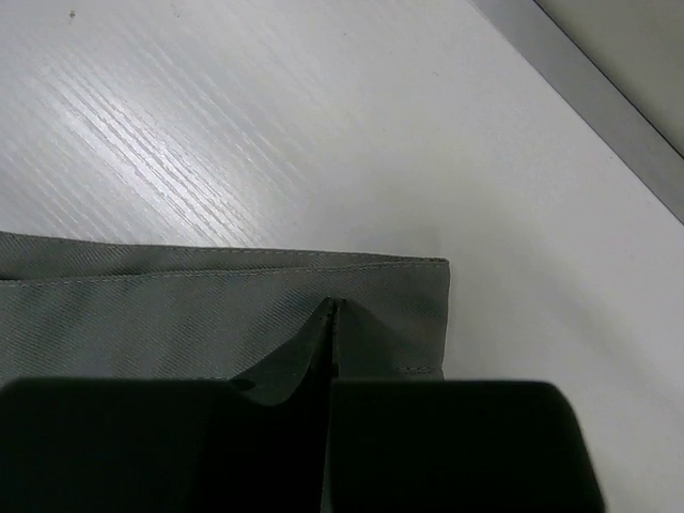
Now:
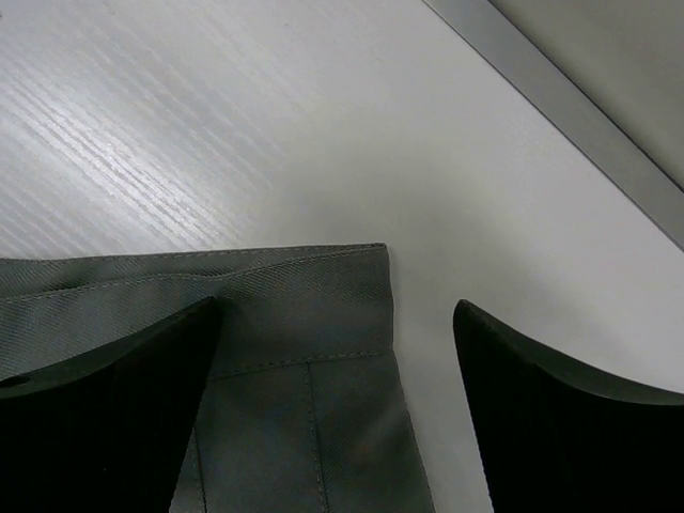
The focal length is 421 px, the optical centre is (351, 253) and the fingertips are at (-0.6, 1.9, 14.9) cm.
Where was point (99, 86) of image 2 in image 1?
[159, 85]
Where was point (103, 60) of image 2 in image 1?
[164, 61]
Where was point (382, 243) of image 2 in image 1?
[442, 258]
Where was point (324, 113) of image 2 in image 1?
[375, 124]
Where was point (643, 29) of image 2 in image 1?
out of view
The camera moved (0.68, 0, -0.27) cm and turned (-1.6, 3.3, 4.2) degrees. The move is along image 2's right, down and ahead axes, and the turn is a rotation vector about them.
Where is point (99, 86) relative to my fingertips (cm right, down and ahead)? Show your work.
In image 1: (159, 85)
Lens distortion: small
With the camera's turn undone = (159, 85) rotated by (1.6, -3.3, -4.2) degrees = (114, 82)
Disparity in x = 114 - 99 = 15 px
Pixels from centre = 114 - 351 = -237 px
Depth = (focal length * move right - pixels from centre * move ahead) / disparity = (421 * 0.68 - (-237) * (-0.27)) / 15 = (286.28 - 63.99) / 15 = 222.29 / 15 = 14.8 cm
Right of the camera ~ -9.0 cm
Down from the camera ~ -6.0 cm
Offset = (right, down, depth) - fingertips = (-9.0, -6.0, 14.8) - (-0.6, 1.9, 14.9) = (-8.4, -7.9, -0.1) cm
Between the fingers? no
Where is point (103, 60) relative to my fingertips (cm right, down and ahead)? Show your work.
In image 1: (164, 61)
Lens distortion: small, but the shift is too small to rely on once the turn is undone
Depth ~ 14.3 cm
Right of the camera ~ -8.6 cm
Down from the camera ~ -6.7 cm
Offset = (right, down, depth) - fingertips = (-8.6, -6.7, 14.3) - (-0.6, 1.9, 14.9) = (-8.0, -8.6, -0.6) cm
Between the fingers? no
